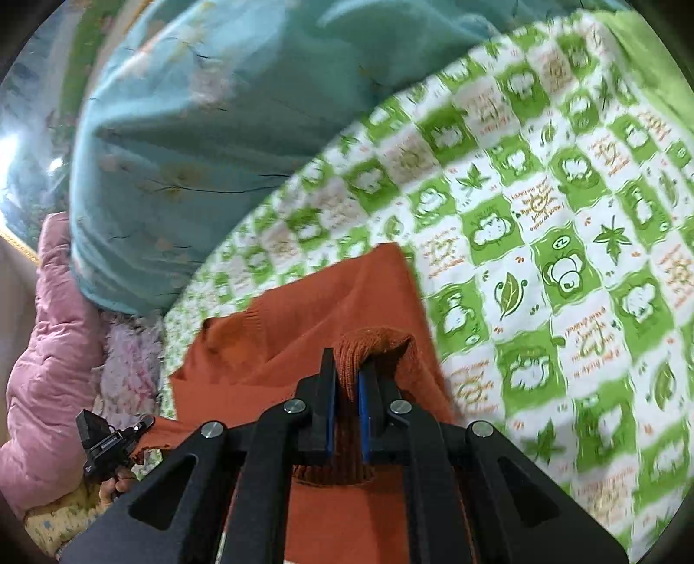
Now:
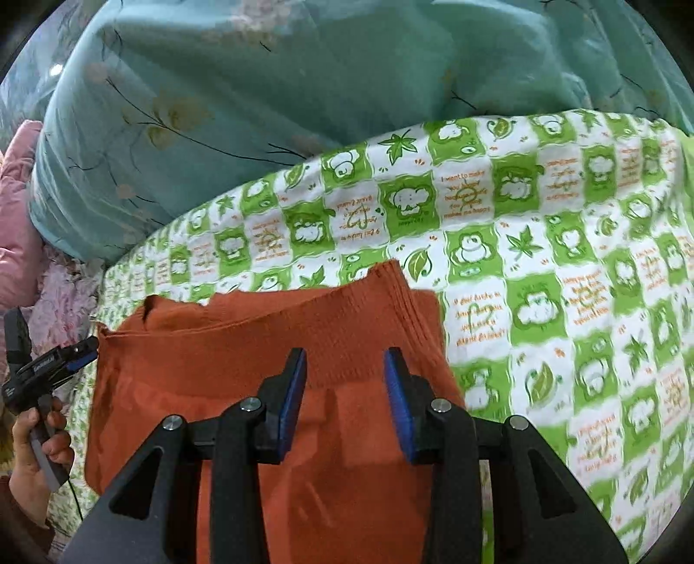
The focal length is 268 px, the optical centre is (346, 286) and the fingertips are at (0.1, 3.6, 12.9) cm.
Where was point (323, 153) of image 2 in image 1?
[298, 169]
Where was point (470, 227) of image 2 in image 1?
[425, 184]
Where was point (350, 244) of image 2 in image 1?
[340, 229]
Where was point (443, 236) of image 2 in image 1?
[406, 199]
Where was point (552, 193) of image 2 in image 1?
[483, 127]
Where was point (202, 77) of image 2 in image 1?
[192, 143]
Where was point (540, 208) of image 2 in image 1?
[479, 144]
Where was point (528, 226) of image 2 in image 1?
[474, 163]
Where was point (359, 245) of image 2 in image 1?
[347, 228]
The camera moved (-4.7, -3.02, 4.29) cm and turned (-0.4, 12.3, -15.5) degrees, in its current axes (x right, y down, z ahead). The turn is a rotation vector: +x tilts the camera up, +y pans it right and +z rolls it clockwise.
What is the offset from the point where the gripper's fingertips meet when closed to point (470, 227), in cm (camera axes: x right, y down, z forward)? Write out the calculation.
Same point in image 1: (425, 184)
Lens distortion: small
Corrected for the turn = (425, 184) rotated by (0.4, -12.3, 15.5) degrees = (389, 203)
Parallax in x = 389 − 470 = -81 px
Pixels from centre = 389 − 346 = 43 px
Depth = (focal length × move right − pixels from centre × move ahead) / parallax = (268 × (-4.7) − 43 × 4.29) / (-81) = (-1259.6 − 184.47) / (-81) = -1444.07 / (-81) = 17.8 cm
Right of the camera ≈ 9.1 cm
Down from the camera ≈ -4.3 cm
From the fingertips = (right, down, depth) − fingertips = (9.1, -4.3, 17.8) − (0.1, 3.6, 12.9) = (9.0, -7.9, 4.9) cm
Between the fingers? no
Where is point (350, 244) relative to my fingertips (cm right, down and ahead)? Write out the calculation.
Same point in image 1: (340, 229)
Lens distortion: small
Corrected for the turn = (340, 229) rotated by (0.4, -12.3, 15.5) degrees = (298, 218)
Parallax in x = 298 − 350 = -52 px
Pixels from centre = 298 − 346 = -48 px
Depth = (focal length × move right − pixels from centre × move ahead) / parallax = (268 × (-4.7) − (-48) × 4.29) / (-52) = (-1259.6 − (-205.92)) / (-52) = -1053.68 / (-52) = 20.3 cm
Right of the camera = (x − centre x) × depth / focal length = (350 − 346) × 20.3 / 268 = 0.3 cm
Down from the camera = (y − centre y) × depth / focal length = (244 − 286) × 20.3 / 268 = -3.2 cm
From the fingertips = (right, down, depth) − fingertips = (0.3, -3.2, 20.3) − (0.1, 3.6, 12.9) = (0.2, -6.8, 7.4) cm
Between the fingers? no
